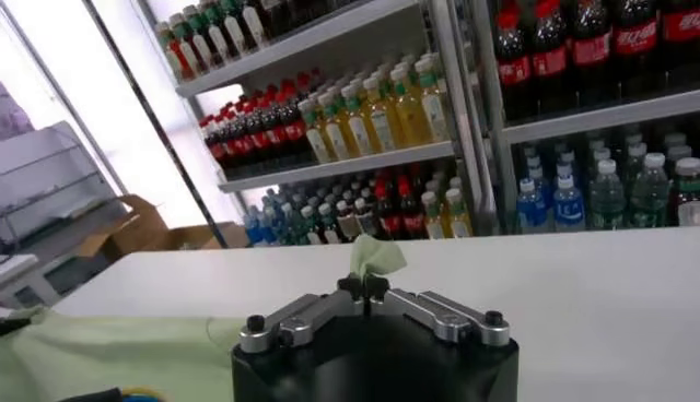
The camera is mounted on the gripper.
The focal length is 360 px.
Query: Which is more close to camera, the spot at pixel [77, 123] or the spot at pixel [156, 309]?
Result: spot at pixel [156, 309]
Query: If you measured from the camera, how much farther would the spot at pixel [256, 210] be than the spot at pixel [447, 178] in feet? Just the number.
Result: 1.1
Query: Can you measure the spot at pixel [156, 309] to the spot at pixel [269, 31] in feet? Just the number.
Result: 2.6
